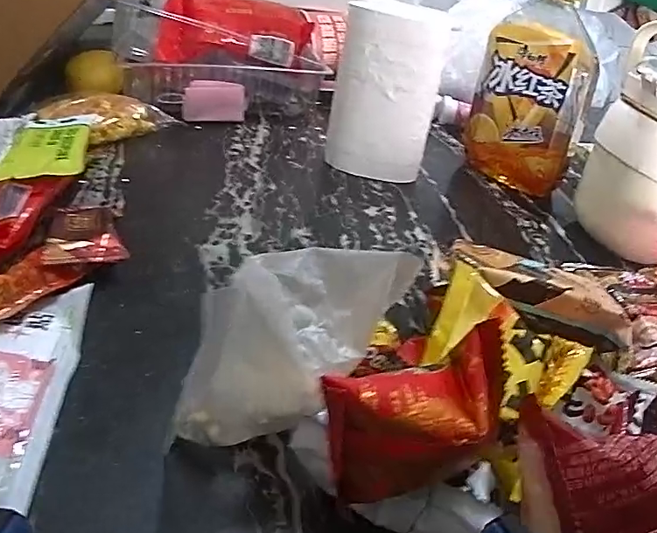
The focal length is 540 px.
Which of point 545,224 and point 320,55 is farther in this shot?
point 320,55

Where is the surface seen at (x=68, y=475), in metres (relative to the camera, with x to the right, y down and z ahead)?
(-0.089, 0.070, 0.159)

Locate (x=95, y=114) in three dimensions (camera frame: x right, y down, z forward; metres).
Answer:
(-0.174, -0.125, 0.380)

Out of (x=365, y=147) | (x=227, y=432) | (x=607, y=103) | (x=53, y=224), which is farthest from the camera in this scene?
(x=607, y=103)

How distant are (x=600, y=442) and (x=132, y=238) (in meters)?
0.248

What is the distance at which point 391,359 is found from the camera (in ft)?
0.722

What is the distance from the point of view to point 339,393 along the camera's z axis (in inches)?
4.92

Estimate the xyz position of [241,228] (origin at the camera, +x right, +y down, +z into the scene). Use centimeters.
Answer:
(-5.0, -2.3, 31.2)

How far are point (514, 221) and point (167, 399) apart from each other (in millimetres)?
304

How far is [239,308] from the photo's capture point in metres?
0.138

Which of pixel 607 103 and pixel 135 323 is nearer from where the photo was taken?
pixel 135 323

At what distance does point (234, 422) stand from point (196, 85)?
1.141 feet

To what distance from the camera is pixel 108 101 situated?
39.3 centimetres

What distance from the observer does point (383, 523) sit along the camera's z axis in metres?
0.165

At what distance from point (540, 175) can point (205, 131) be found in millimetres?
284

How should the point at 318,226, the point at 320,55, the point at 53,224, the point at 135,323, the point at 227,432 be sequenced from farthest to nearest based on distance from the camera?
the point at 320,55, the point at 318,226, the point at 53,224, the point at 135,323, the point at 227,432

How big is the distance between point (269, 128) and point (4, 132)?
8.77 inches

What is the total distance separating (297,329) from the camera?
14.4 centimetres

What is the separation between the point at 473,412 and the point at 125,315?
0.536 ft

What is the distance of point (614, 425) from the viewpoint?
196mm

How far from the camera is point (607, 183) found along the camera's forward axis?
376 millimetres

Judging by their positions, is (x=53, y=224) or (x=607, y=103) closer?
(x=53, y=224)

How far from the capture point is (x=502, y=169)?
45.3 cm
